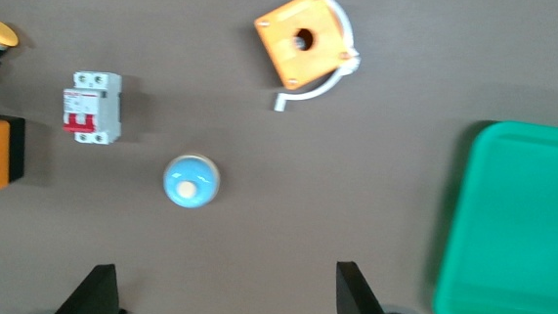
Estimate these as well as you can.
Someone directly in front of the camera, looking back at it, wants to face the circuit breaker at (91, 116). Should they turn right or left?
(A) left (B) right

B

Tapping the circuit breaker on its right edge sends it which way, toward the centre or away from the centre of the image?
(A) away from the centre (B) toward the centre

A

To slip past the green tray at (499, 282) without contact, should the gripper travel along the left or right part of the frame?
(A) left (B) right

A

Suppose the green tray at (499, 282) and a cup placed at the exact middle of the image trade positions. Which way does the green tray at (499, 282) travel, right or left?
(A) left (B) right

A

